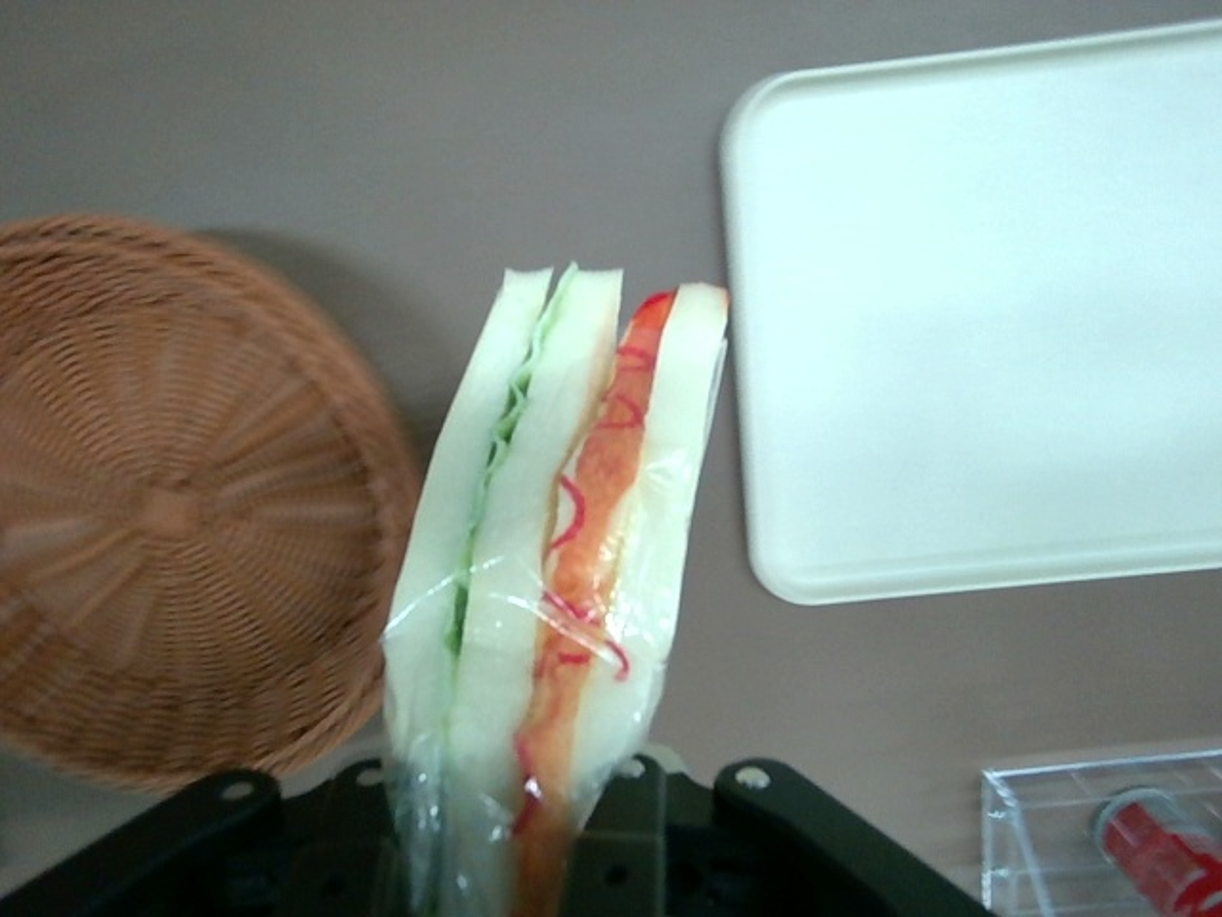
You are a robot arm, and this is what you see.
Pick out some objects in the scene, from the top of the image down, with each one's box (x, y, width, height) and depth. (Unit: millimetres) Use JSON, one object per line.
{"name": "white tray", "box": [722, 23, 500, 583], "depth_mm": 374}
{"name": "brown wicker basket", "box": [0, 216, 420, 575], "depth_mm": 393}
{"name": "clear plastic container", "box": [981, 749, 241, 168], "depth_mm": 457}
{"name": "red bottle", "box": [1094, 787, 128, 130], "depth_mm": 406}

